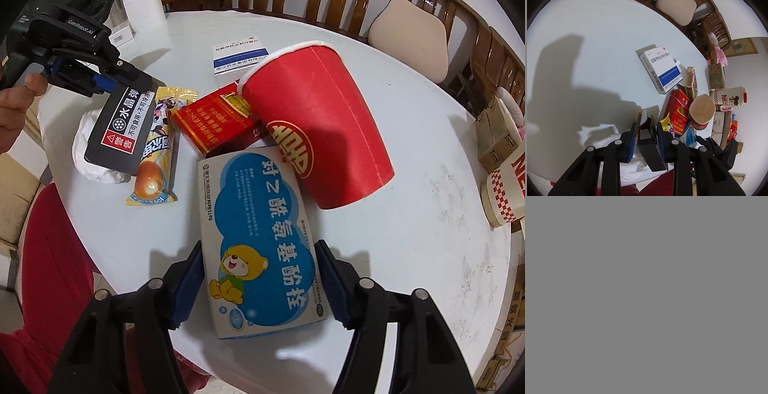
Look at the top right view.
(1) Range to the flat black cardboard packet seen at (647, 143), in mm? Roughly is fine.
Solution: 95 mm
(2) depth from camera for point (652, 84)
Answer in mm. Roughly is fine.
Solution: 169 mm
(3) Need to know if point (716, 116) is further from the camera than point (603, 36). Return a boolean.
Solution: true
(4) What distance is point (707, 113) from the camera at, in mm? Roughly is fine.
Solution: 181 mm
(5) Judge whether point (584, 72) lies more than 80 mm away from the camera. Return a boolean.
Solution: true
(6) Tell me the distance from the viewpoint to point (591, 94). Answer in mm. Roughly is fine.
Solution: 109 mm
